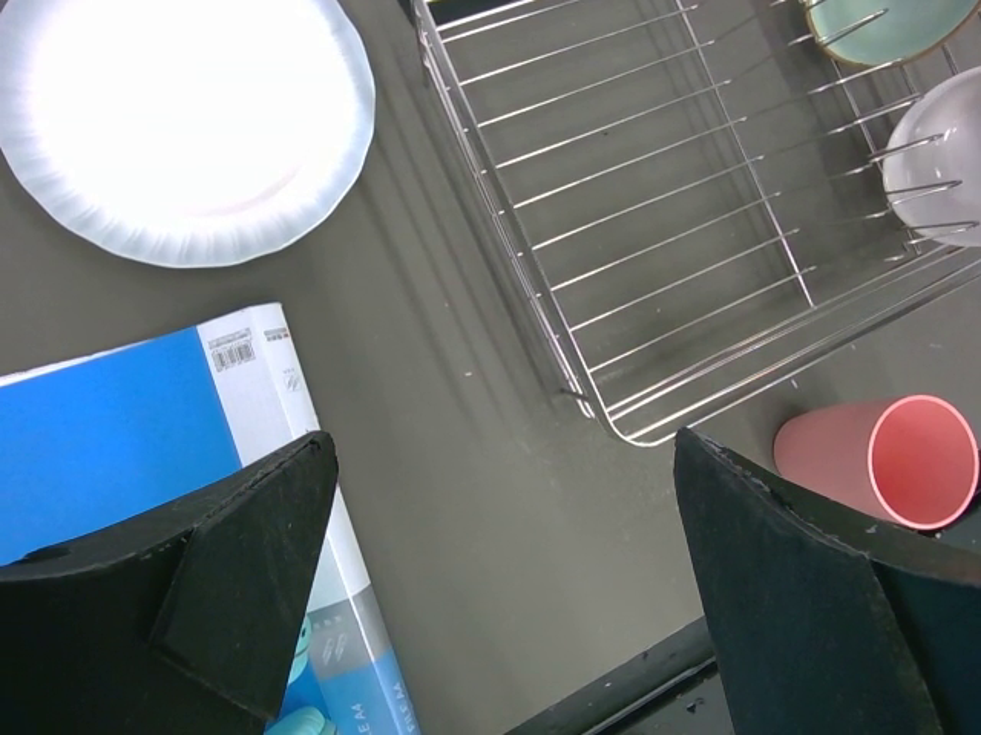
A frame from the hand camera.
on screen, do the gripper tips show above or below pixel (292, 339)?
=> below
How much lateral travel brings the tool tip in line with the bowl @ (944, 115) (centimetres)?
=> right: 30.3 cm
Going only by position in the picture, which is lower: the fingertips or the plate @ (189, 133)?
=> the fingertips
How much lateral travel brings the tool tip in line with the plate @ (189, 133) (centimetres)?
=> left: 19.5 cm
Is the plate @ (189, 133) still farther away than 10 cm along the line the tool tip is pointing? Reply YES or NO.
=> YES
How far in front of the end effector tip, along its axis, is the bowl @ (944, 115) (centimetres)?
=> 31.8 cm
